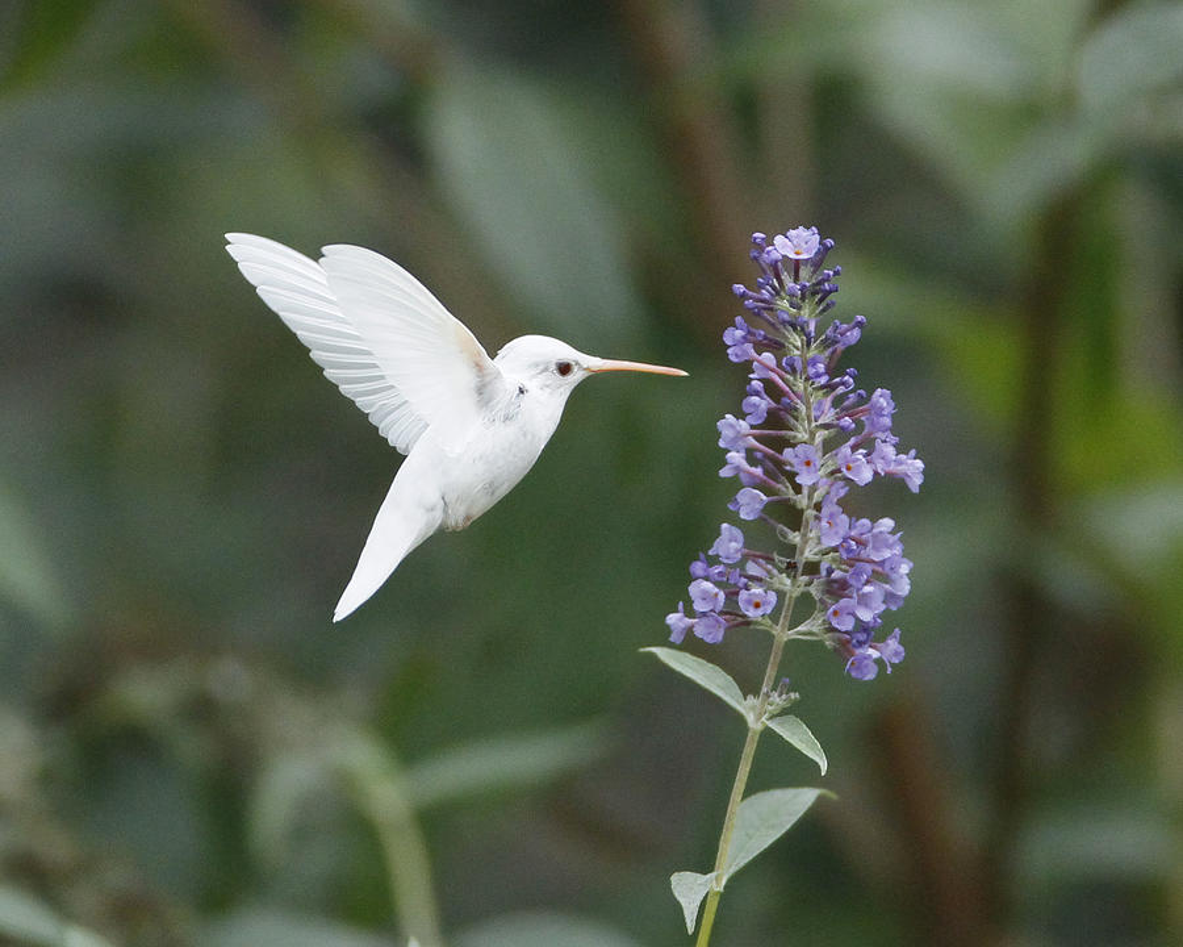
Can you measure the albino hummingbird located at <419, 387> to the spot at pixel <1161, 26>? 27.5cm
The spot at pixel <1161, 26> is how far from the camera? 62.9cm
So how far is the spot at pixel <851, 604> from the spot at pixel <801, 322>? 5.5cm
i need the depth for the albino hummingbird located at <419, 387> 45.7cm
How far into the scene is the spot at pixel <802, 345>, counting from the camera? 44.3cm
